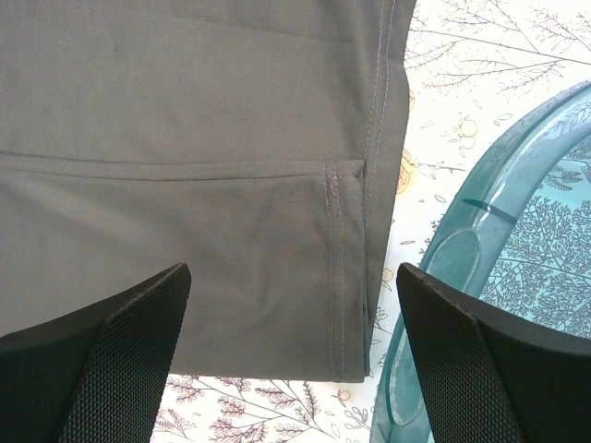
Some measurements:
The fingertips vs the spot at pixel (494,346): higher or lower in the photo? The fingertips are higher in the photo.
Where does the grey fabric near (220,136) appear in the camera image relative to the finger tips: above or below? In the camera image, the grey fabric near (220,136) is above the finger tips.
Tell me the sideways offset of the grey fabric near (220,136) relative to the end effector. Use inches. 1.6 inches left, roughly.
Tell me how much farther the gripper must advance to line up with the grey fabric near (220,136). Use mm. 89 millimeters in the pointing direction.
